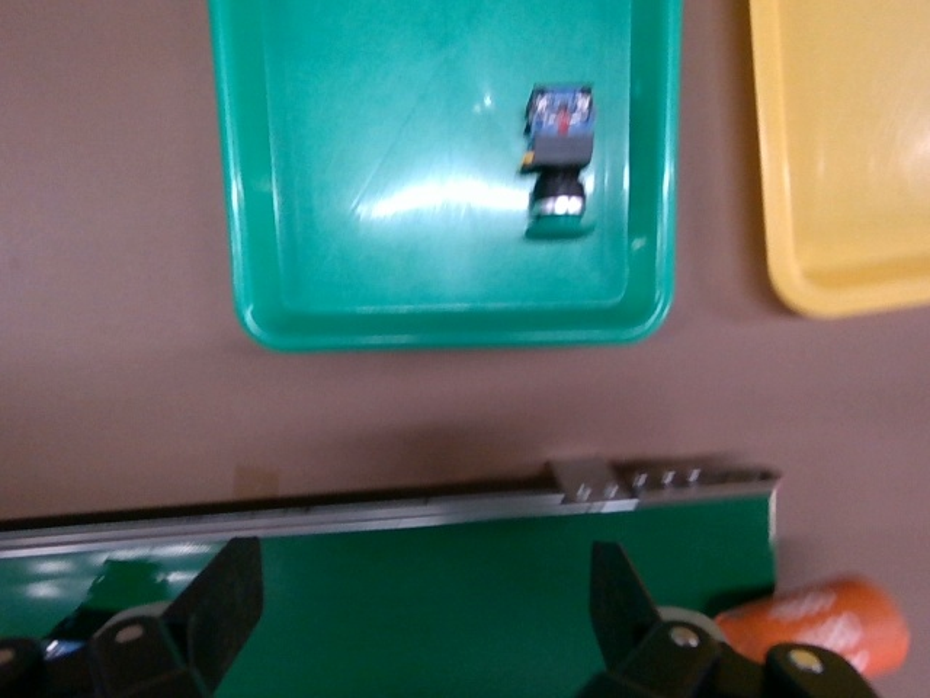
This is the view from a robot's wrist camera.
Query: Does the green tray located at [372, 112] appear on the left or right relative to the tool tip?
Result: Left
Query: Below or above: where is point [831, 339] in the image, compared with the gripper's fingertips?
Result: Above
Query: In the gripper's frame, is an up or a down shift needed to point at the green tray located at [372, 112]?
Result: Up
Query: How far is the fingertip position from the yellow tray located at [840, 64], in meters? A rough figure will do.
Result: 0.35 meters
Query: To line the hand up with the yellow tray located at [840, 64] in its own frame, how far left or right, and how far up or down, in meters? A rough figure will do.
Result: Right: 0.23 meters, then up: 0.20 meters
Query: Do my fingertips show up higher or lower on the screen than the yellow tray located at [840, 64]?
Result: Lower
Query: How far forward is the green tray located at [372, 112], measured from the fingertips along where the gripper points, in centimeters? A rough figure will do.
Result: 19 centimeters
